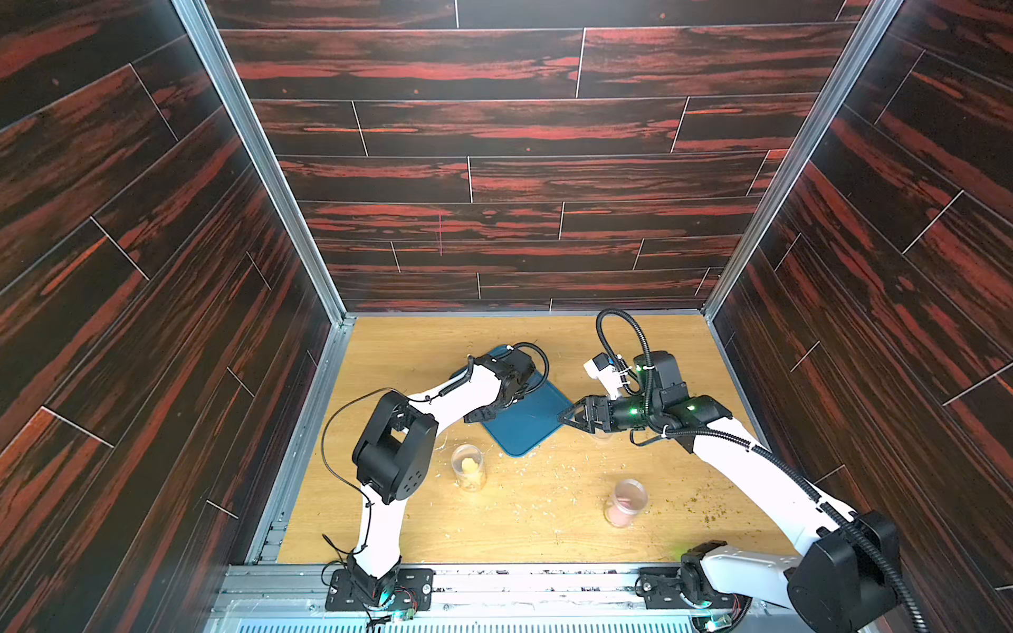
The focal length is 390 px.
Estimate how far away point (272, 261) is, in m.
0.92
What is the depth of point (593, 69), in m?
0.74
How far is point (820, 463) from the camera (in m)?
0.83
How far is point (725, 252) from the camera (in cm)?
108.3
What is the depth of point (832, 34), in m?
0.71
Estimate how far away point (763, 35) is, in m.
0.70
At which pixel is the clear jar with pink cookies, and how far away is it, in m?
(622, 509), 0.755 m
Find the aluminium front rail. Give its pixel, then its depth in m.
(472, 597), 0.751 m
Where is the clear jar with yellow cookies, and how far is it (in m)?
(468, 461), 0.864 m
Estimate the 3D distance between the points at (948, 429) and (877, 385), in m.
0.12
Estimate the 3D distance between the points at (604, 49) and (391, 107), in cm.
42.6
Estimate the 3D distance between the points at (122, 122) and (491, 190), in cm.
64.1
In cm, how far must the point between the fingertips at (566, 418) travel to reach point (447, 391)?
28.3
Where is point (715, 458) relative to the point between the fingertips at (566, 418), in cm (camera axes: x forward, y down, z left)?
-23.3, 1.5, -16.9
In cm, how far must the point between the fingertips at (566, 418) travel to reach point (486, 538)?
31.5
